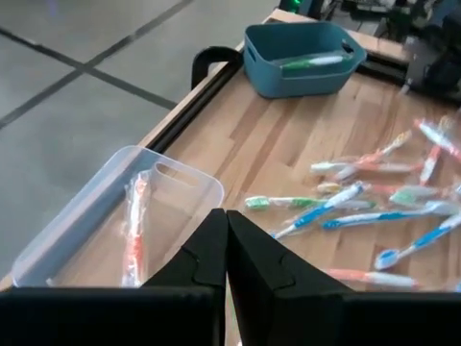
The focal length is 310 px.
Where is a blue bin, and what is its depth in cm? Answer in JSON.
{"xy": [278, 41], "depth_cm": 62.3}
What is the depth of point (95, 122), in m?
1.763
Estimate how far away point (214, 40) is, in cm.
240.7
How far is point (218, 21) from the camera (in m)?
2.619
